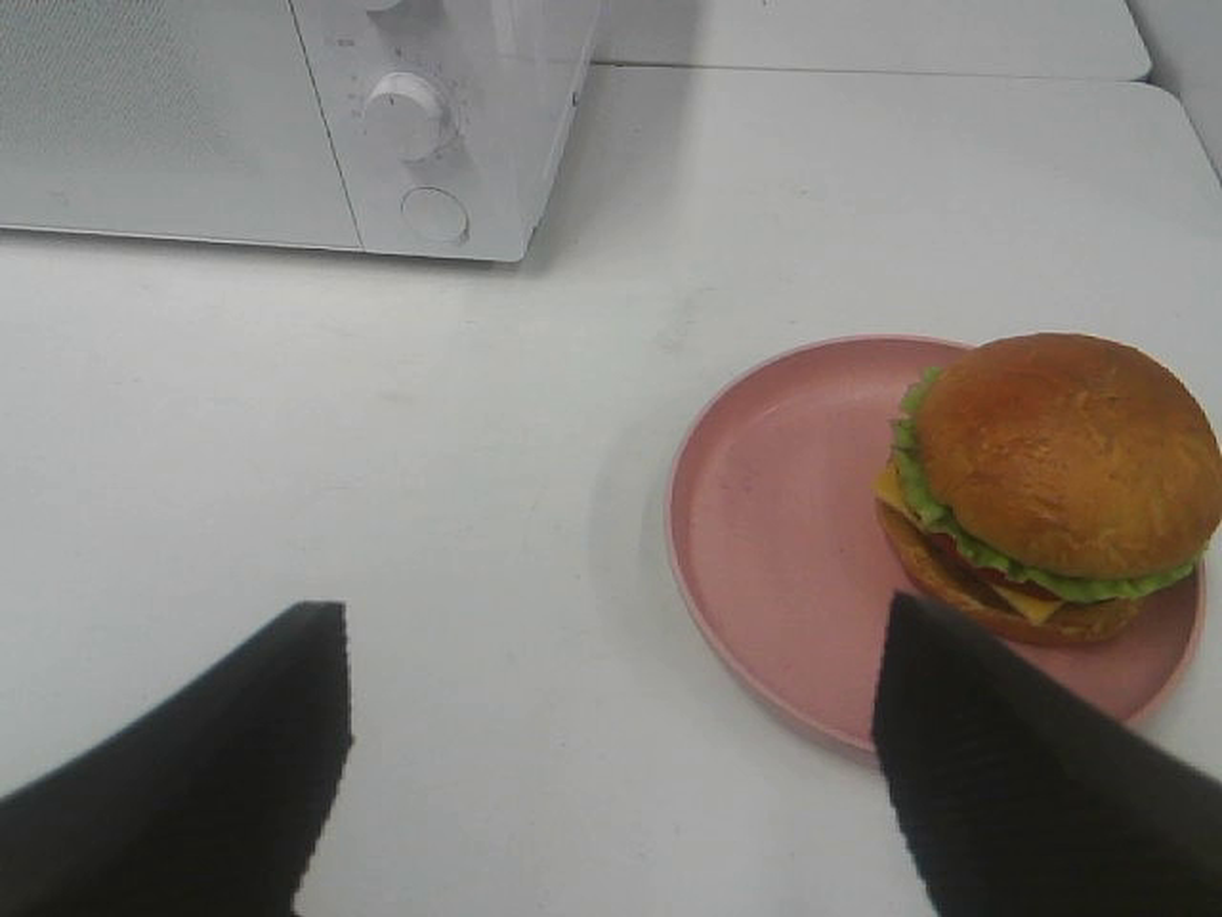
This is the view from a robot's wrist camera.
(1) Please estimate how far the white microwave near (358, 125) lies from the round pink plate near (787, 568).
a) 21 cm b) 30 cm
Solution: b)
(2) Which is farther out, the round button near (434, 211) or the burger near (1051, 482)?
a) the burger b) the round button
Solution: b)
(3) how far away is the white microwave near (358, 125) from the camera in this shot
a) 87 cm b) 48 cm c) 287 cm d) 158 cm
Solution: b)
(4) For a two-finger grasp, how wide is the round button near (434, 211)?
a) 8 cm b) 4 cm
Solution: b)
